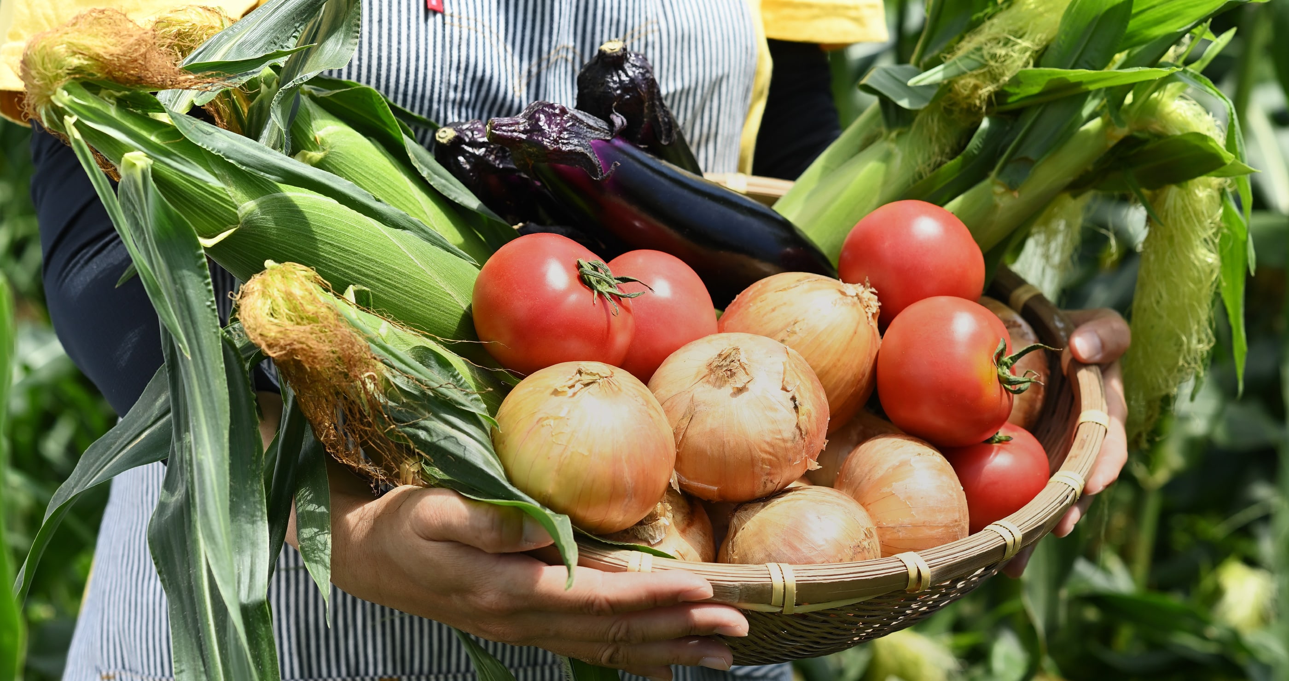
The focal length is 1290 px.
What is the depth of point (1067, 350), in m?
0.750
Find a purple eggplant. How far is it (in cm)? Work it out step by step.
Location: (653, 200)
Endpoints: (492, 120), (835, 274)
Apparent size = √((835 − 492)² + (274 − 120)²) = 376 px
Physical size ≈ 20.7 cm
Depth = focal length × physical size / apparent size = 1290 × 20.7 / 376 = 71.0 cm
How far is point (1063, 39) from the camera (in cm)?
74.5
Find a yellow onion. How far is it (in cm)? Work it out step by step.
Location: (587, 444)
Endpoints: (509, 394), (661, 493)
Apparent size = √((661 − 509)² + (493 − 394)²) = 181 px
Physical size ≈ 7.9 cm
Depth = focal length × physical size / apparent size = 1290 × 7.9 / 181 = 56.3 cm
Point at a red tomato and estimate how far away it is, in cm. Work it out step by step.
Location: (547, 307)
Endpoints: (479, 276), (629, 345)
Apparent size = √((629 − 479)² + (345 − 276)²) = 165 px
Physical size ≈ 7.8 cm
Depth = focal length × physical size / apparent size = 1290 × 7.8 / 165 = 61.0 cm
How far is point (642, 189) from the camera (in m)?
0.707
